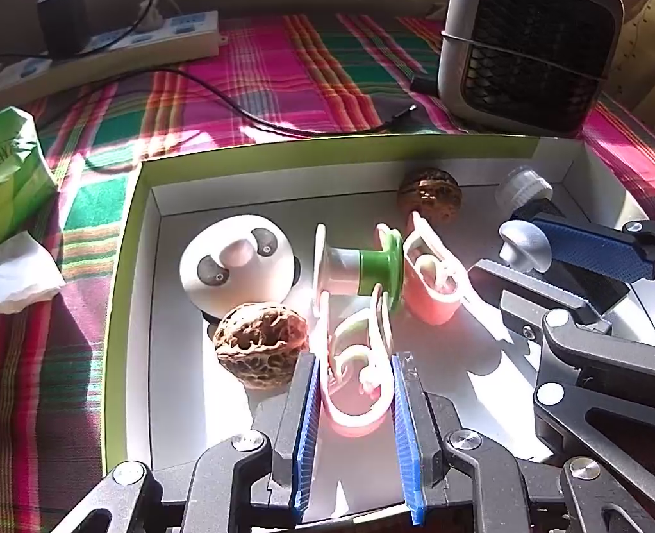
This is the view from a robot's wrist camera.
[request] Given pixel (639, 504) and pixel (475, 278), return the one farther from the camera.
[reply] pixel (475, 278)
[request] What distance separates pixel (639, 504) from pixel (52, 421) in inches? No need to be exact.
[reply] 7
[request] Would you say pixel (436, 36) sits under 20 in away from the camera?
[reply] Yes.
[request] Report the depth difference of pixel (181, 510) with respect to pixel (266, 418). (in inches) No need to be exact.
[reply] -1
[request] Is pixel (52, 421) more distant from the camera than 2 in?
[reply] Yes.
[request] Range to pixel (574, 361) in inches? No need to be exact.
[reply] 3
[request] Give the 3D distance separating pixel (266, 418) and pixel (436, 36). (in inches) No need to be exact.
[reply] 17
